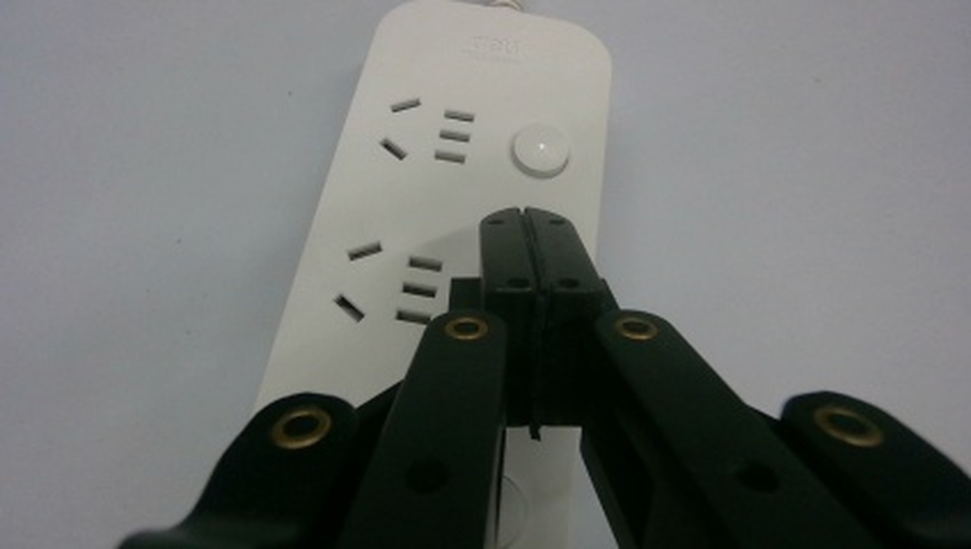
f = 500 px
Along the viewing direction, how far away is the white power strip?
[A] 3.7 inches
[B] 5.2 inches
B
